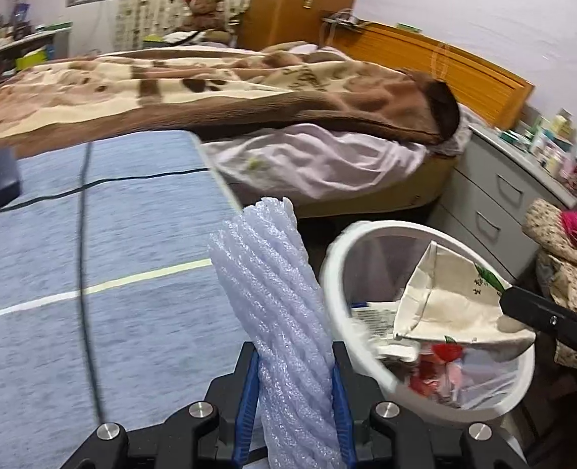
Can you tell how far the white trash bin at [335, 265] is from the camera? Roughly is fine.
27 cm
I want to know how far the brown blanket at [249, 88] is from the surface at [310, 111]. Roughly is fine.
30 cm
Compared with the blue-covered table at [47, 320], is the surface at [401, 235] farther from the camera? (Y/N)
Y
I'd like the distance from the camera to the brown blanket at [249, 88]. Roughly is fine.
87 cm
